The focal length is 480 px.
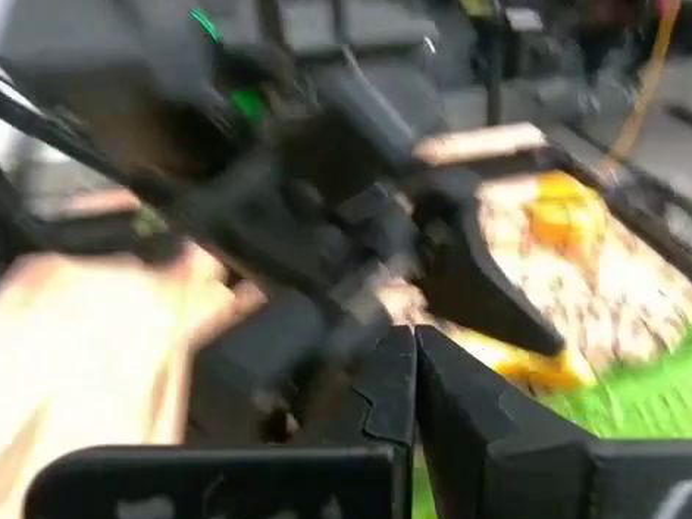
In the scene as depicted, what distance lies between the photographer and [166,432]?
0.375 meters

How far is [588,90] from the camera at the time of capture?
107.82 inches

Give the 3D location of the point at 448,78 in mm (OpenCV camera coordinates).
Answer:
(732, -1279, 3342)

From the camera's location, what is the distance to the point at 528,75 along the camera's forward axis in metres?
3.221

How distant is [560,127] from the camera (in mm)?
2810

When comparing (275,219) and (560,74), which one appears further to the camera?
(560,74)

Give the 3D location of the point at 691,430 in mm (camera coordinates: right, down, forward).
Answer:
(171, 85, 225)

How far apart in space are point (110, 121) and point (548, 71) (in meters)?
3.594

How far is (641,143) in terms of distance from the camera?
8.419 ft

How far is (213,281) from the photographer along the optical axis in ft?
1.761

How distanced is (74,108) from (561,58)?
3514mm

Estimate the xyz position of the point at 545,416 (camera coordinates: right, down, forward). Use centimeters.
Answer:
(2.7, 2.1, 6.3)

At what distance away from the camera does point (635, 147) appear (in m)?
2.538

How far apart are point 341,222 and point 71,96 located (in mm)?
92

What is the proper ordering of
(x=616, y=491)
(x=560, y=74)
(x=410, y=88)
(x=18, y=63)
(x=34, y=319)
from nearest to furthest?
(x=616, y=491)
(x=18, y=63)
(x=410, y=88)
(x=34, y=319)
(x=560, y=74)

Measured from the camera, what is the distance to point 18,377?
448mm

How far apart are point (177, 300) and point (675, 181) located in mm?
2465

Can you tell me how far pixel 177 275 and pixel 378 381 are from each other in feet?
1.695

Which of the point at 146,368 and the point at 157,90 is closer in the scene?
the point at 157,90

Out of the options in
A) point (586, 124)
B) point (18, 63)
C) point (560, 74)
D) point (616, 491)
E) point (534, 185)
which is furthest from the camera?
point (560, 74)

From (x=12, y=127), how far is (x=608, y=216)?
2.228 ft

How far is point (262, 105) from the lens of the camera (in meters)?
0.167

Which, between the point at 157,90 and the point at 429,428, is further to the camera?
the point at 157,90
